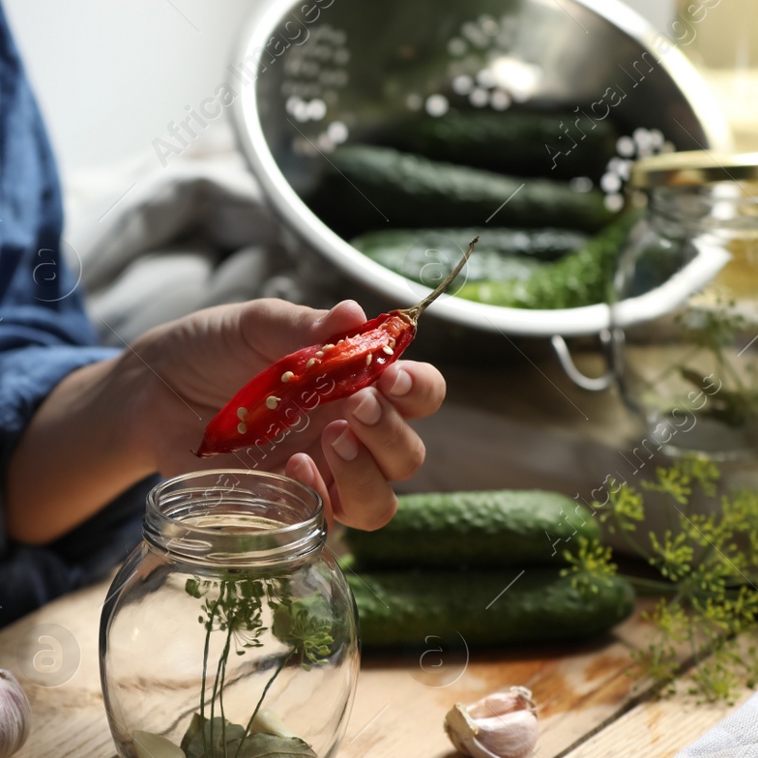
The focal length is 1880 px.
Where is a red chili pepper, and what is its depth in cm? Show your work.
Location: (316, 377)
Endpoints: (198, 451), (477, 241)
Span in the image = sqrt((477 - 198)^2 + (451 - 241)^2) = 349 px
Actual span ≈ 12.6 cm
Distance = focal length * actual span / span in the image = 1880 * 12.6 / 349 = 67.9 cm
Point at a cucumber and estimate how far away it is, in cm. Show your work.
Location: (441, 196)
Endpoints: (317, 187), (611, 215)
Span in the image = sqrt((611 - 317)^2 + (215 - 187)^2) = 295 px
Actual span ≈ 15.9 cm
Distance = focal length * actual span / span in the image = 1880 * 15.9 / 295 = 101.3 cm
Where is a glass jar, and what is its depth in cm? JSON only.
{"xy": [229, 650], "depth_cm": 64.6}
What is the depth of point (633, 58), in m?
1.003
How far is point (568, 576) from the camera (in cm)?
77.2
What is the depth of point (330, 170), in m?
1.011
